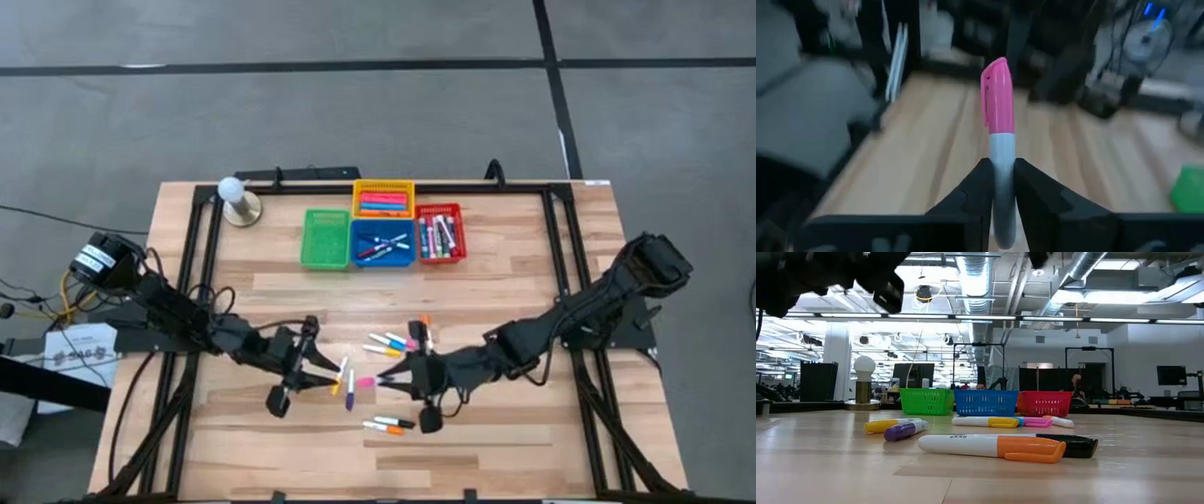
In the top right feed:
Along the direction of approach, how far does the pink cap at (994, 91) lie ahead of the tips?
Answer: 1.0 cm
